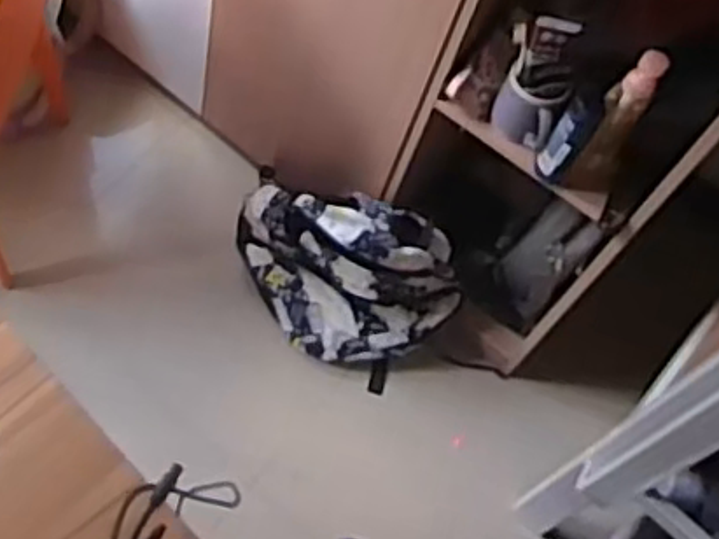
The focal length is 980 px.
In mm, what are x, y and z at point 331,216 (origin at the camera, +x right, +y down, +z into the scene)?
(-52, -92, 1683)

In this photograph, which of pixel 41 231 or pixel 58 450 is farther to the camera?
pixel 41 231

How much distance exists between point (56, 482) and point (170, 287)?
1.137 meters

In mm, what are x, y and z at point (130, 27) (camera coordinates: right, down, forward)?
(-490, -519, 2011)

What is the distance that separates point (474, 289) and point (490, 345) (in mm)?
111

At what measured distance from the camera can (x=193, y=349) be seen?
6.219ft

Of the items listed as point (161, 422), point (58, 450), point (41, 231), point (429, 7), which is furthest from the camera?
point (41, 231)

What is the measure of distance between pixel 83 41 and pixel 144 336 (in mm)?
672

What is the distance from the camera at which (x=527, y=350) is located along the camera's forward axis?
73.96 inches

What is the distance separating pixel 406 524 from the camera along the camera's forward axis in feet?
6.182

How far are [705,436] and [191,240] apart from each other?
1.255m

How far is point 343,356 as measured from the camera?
1.877 meters

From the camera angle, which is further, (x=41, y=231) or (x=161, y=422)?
(x=41, y=231)

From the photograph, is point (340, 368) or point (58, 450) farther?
point (340, 368)

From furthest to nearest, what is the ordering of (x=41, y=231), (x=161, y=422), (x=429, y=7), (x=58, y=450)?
(x=41, y=231), (x=161, y=422), (x=429, y=7), (x=58, y=450)

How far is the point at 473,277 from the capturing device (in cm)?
197.0

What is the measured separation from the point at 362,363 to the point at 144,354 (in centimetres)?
41.9

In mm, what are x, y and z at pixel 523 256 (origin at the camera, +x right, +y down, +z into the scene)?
(295, -29, 1899)

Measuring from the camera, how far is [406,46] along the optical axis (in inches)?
58.89

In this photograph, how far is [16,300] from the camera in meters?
1.756

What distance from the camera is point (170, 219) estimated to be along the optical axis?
218.5cm

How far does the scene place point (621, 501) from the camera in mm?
1414

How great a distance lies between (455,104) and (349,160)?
1.340ft
